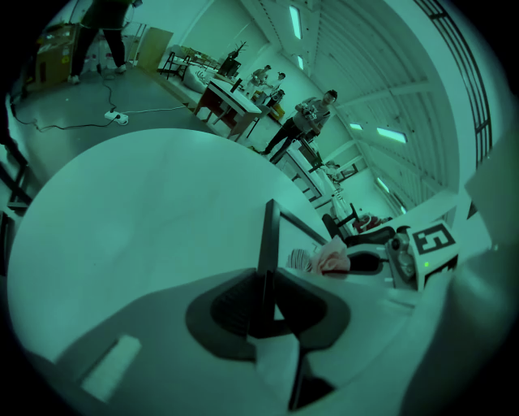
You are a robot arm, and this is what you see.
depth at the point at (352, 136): 4.70 meters
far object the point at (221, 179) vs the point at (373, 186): the point at (373, 186)
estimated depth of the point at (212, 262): 0.10 meters
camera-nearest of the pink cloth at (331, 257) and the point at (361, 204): the pink cloth at (331, 257)
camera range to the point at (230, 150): 0.18 meters
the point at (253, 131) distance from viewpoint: 2.86 meters
